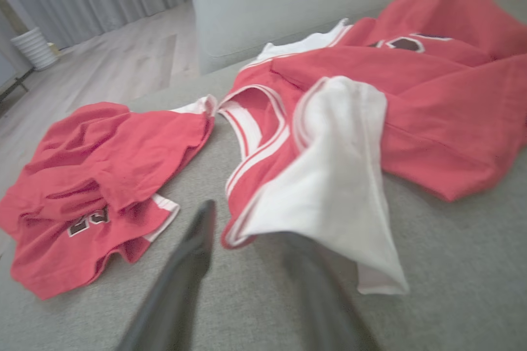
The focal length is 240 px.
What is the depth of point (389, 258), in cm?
11.4
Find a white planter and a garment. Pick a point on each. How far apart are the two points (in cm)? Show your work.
White planter: at (30, 42), depth ≈ 236.8 cm
Garment: at (82, 210), depth ≈ 19.0 cm
Difference across the image ≈ 261.2 cm
Depth difference = 236.8 - 19.0 = 217.8 cm
Total distance = √(difference across the image² + depth difference²) = √(261.2² + 217.8²) = 340.1 cm
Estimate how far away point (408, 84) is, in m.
0.167
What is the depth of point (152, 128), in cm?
26.0
